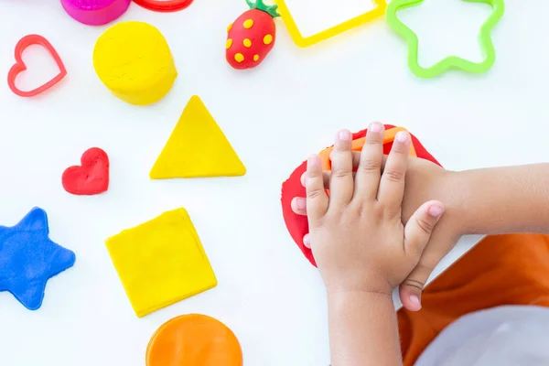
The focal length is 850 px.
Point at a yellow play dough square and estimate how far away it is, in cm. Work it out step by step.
Position in the image: (161, 262)
Opposite edges: (116, 270), (205, 253)
Apparent size = √((205 - 116)² + (270 - 253)²) = 91 px
Actual size ≈ 5.6 cm
Distance from the camera = focal length × actual size / apparent size = 850 × 5.6 / 91 = 52.3 cm
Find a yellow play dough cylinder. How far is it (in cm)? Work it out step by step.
Position in the image: (134, 62)
Opposite edges: (106, 30), (163, 97)
Apparent size = √((163 - 106)² + (97 - 30)²) = 88 px
Actual size ≈ 5.6 cm
Distance from the camera = focal length × actual size / apparent size = 850 × 5.6 / 88 = 54.1 cm
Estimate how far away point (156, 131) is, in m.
0.556
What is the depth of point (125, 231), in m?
0.533
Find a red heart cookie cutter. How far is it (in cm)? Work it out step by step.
Position in the image: (23, 66)
Opposite edges: (23, 96), (43, 37)
Apparent size = √((43 - 23)² + (96 - 37)²) = 62 px
Actual size ≈ 4.1 cm
Distance from the camera = focal length × actual size / apparent size = 850 × 4.1 / 62 = 56.2 cm
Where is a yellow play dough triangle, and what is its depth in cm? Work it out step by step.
Position in the image: (197, 148)
Opposite edges: (162, 151), (231, 146)
Apparent size = √((231 - 162)² + (151 - 146)²) = 69 px
Actual size ≈ 4.5 cm
Distance from the camera = focal length × actual size / apparent size = 850 × 4.5 / 69 = 55.4 cm
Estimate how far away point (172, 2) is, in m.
0.576
